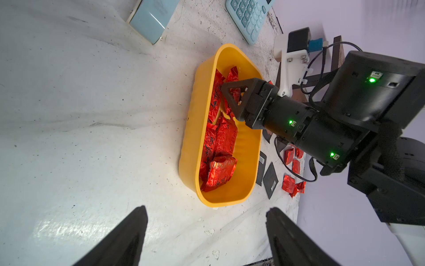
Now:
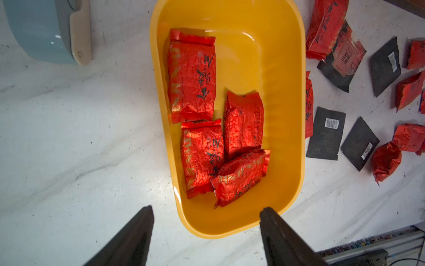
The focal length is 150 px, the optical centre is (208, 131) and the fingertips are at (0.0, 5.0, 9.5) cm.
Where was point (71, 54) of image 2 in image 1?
[159, 36]
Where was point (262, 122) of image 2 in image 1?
[235, 140]
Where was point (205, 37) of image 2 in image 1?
[222, 76]
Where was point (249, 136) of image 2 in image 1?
[228, 145]
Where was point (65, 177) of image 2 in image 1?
[82, 119]
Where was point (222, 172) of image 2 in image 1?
[215, 160]
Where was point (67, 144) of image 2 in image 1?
[102, 90]
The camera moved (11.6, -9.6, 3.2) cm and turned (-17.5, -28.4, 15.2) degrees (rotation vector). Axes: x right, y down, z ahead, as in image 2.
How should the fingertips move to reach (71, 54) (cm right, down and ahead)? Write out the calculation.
In image 1: (159, 36)
Lens distortion: small
Without the rotation = (159, 36) rotated by (17.5, 28.4, -15.2) degrees = (198, -22)
Shift in x = 198 - 71 = 127 px
Pixels from centre = 198 - 208 = -10 px
Depth = (focal length * move right - pixels from centre * move ahead) / shift = (150 * 11.6 - (-10) * 3.2) / 127 = (1740 - (-32)) / 127 = 1772 / 127 = 14.0 cm
Right of the camera: about -12.9 cm
Down from the camera: about -6.7 cm
From the fingertips = (right, down, depth) - fingertips = (-12.9, -6.7, 14.0) - (0.0, 5.0, 9.5) = (-12.9, -11.7, 4.5) cm
Is that point where the fingertips would close? no
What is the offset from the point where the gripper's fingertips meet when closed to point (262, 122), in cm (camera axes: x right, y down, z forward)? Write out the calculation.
In image 1: (235, 140)
Lens distortion: small
Without the rotation = (235, 140) rotated by (17.5, 28.4, -15.2) degrees = (326, 67)
Shift in x = 326 - 262 = 64 px
Pixels from centre = 326 - 208 = 118 px
Depth = (focal length * move right - pixels from centre * move ahead) / shift = (150 * 11.6 - 118 * 3.2) / 64 = (1740 - 377.6) / 64 = 1362.4 / 64 = 21.3 cm
Right of the camera = (x - centre x) * depth / focal length = (262 - 208) * 21.3 / 150 = 7.7 cm
Down from the camera = (y - centre y) * depth / focal length = (122 - 131) * 21.3 / 150 = -1.3 cm
From the fingertips = (right, down, depth) - fingertips = (7.7, -1.3, 21.3) - (0.0, 5.0, 9.5) = (7.7, -6.3, 11.8) cm
Is that point where the fingertips would close? no
